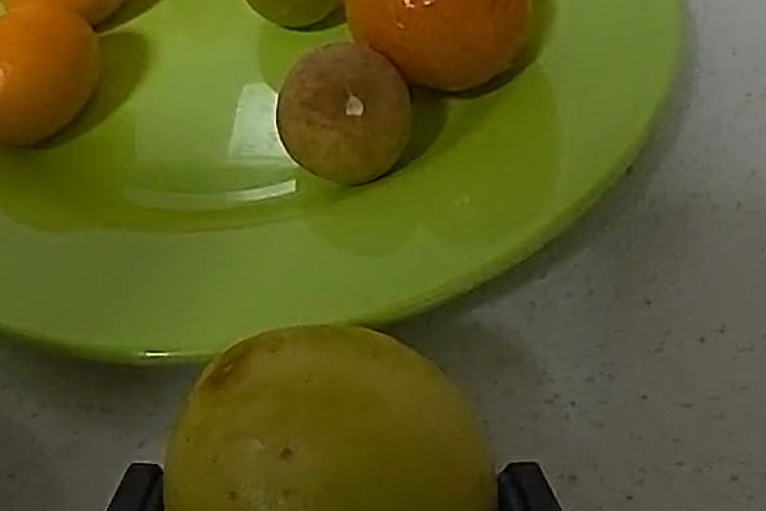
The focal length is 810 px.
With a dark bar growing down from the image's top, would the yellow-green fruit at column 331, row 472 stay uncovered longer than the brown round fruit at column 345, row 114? Yes.
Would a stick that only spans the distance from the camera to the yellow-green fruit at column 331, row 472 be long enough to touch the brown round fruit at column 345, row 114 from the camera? No.
